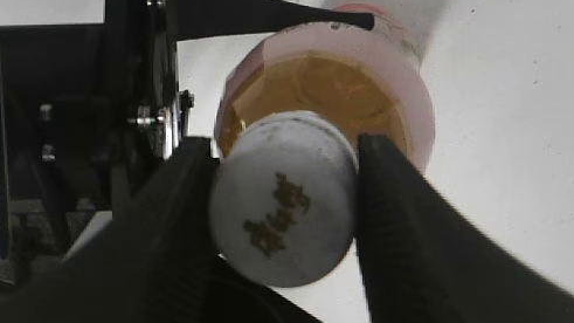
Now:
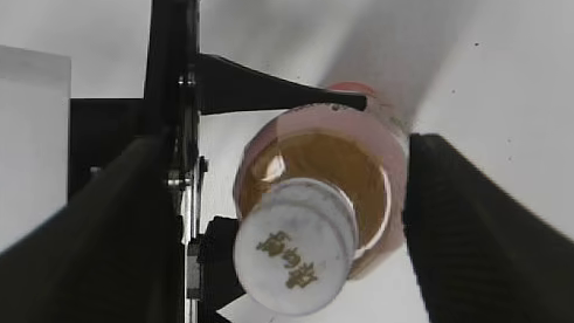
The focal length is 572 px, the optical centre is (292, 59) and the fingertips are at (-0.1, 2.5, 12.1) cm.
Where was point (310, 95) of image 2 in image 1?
[305, 14]
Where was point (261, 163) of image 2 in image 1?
[244, 95]
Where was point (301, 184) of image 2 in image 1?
[288, 123]
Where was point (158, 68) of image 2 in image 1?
out of view
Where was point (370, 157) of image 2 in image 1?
[377, 86]
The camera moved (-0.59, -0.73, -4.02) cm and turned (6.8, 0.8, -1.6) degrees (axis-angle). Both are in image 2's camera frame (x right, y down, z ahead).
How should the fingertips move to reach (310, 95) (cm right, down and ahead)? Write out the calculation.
Same point in image 1: (305, 14)
Lens distortion: small
Without the rotation = (305, 14) rotated by (-6.8, -0.8, 1.6) degrees = (297, 82)
Shift in x = 297 - 310 = -13 px
Pixels from centre = 297 - 292 = 5 px
Depth = (focal length × move right - pixels from centre × move ahead) / shift = (572 × (-0.59) - 5 × (-4.02)) / (-13) = (-337.48 - (-20.1)) / (-13) = -317.38 / (-13) = 24.4 cm
Right of the camera = (x - centre x) × depth / focal length = (310 - 292) × 24.4 / 572 = 0.8 cm
Down from the camera = (y - centre y) × depth / focal length = (95 - 59) × 24.4 / 572 = 1.5 cm
Offset = (right, down, depth) - fingertips = (0.8, 1.5, 24.4) - (-0.1, 2.5, 12.1) = (0.9, -1.0, 12.3) cm
Between the fingers? no
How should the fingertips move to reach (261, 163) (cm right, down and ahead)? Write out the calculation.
Same point in image 1: (244, 95)
Lens distortion: small
Without the rotation = (244, 95) rotated by (-6.8, -0.8, 1.6) degrees = (233, 163)
Shift in x = 233 - 261 = -28 px
Pixels from centre = 233 - 292 = -59 px
Depth = (focal length × move right - pixels from centre × move ahead) / shift = (572 × (-0.59) - (-59) × (-4.02)) / (-28) = (-337.48 - 237.18) / (-28) = -574.66 / (-28) = 20.5 cm
Right of the camera = (x - centre x) × depth / focal length = (261 - 292) × 20.5 / 572 = -1.1 cm
Down from the camera = (y - centre y) × depth / focal length = (163 - 59) × 20.5 / 572 = 3.7 cm
Offset = (right, down, depth) - fingertips = (-1.1, 3.7, 20.5) - (-0.1, 2.5, 12.1) = (-1.0, 1.2, 8.4) cm
Between the fingers? no
